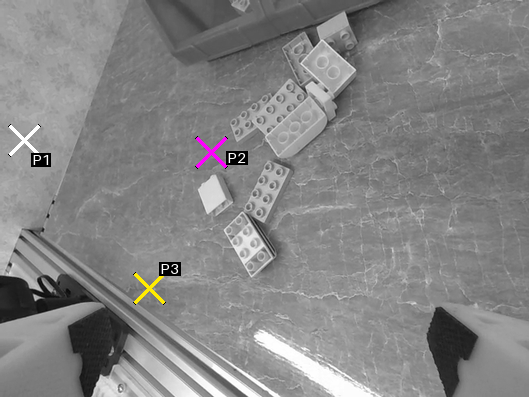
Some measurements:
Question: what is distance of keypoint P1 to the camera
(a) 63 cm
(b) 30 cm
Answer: (a) 63 cm

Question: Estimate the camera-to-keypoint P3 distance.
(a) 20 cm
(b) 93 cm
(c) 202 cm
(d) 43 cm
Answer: (d) 43 cm

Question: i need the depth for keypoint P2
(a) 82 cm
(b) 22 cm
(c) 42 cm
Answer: (c) 42 cm

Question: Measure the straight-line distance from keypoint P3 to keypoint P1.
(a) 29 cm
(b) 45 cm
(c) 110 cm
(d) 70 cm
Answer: (b) 45 cm

